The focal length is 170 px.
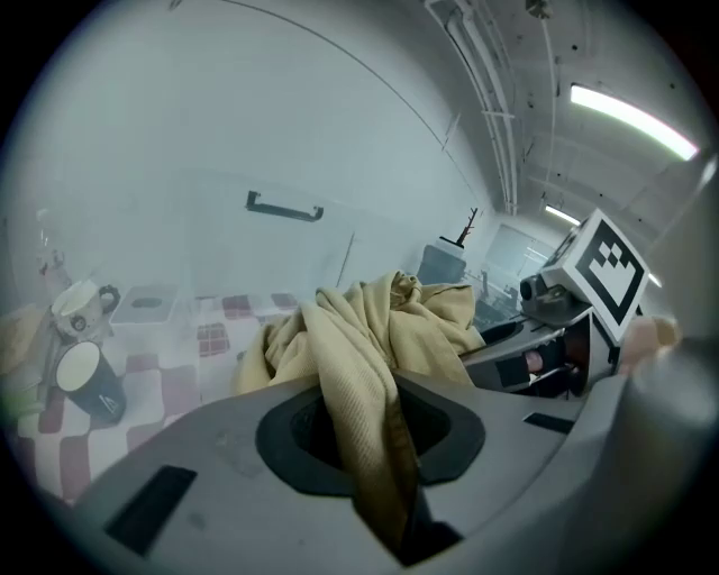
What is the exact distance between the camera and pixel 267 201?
0.302m

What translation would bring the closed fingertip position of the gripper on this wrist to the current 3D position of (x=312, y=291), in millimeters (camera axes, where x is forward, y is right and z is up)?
(420, -168, 40)

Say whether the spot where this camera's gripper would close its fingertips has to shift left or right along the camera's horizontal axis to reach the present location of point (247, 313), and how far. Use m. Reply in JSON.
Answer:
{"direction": "left", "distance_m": 0.277}

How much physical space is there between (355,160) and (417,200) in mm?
933

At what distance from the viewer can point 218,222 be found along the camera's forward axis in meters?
0.262

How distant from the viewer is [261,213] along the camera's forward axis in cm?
31.0

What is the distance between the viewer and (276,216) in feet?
1.097

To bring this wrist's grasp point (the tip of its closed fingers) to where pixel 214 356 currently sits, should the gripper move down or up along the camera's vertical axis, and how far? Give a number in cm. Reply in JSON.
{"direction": "down", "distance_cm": 6.8}

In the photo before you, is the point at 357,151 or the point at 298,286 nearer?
the point at 298,286

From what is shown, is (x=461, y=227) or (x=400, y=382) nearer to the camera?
(x=400, y=382)

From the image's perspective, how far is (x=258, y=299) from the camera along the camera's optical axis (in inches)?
15.96

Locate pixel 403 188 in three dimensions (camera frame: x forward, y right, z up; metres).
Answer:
(1.535, 0.407, 0.993)

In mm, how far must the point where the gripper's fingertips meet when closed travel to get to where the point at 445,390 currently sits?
51

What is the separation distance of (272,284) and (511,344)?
0.486m

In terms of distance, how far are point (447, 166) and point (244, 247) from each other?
8.011 ft

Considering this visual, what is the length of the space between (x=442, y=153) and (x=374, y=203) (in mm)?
1181

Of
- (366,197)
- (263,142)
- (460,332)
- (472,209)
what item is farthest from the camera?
(472,209)

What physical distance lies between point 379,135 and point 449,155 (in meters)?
1.214

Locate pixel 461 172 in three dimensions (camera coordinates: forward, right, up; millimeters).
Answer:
(1972, 1410, 1657)

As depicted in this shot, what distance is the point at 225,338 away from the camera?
0.888ft

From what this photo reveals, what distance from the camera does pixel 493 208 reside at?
3.450 meters

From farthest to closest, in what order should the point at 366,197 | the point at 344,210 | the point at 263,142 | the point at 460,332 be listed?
1. the point at 366,197
2. the point at 263,142
3. the point at 344,210
4. the point at 460,332

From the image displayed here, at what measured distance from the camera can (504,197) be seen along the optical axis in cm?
293.6

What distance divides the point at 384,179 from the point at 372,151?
0.275 m

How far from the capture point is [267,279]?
16.15 inches

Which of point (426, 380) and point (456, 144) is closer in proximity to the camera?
point (426, 380)

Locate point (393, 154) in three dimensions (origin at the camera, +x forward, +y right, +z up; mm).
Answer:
(1258, 269, 1169)
